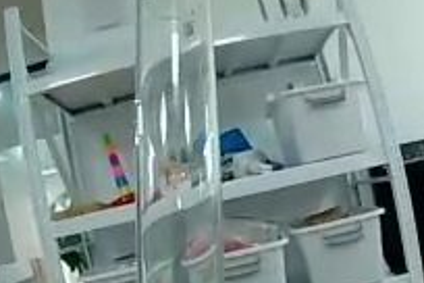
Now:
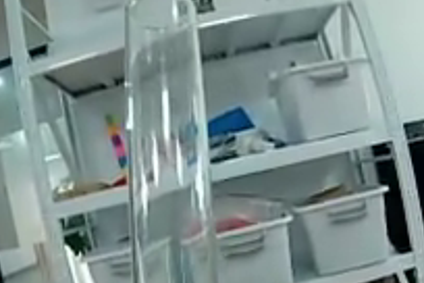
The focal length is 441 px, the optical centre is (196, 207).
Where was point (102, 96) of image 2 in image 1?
[100, 115]
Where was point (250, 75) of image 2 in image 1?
[248, 96]
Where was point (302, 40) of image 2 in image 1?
[300, 61]
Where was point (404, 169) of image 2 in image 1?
[400, 191]
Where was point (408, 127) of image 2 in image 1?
[405, 148]
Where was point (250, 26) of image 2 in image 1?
[248, 46]
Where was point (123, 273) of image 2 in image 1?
out of view
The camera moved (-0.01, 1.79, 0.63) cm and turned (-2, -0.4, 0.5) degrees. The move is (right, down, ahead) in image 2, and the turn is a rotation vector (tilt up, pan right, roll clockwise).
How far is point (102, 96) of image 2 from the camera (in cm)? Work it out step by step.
Same point in image 1: (100, 115)
Lens distortion: small
Corrected for the turn = (100, 115) rotated by (2, 0.4, -0.5) degrees = (102, 100)
Parallax in y = 100 − 96 = 4 px, too small to triangulate
Depth by eye ≈ 178.4 cm
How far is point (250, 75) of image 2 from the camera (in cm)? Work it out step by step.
Same point in image 1: (248, 96)
Lens distortion: too large to triangulate
Depth by eye ≈ 177.9 cm
